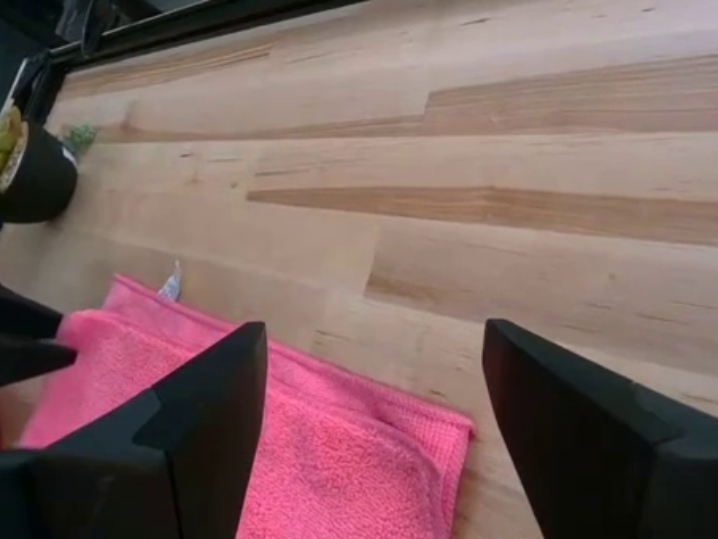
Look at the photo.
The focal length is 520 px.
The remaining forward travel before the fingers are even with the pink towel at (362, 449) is nine centimetres.
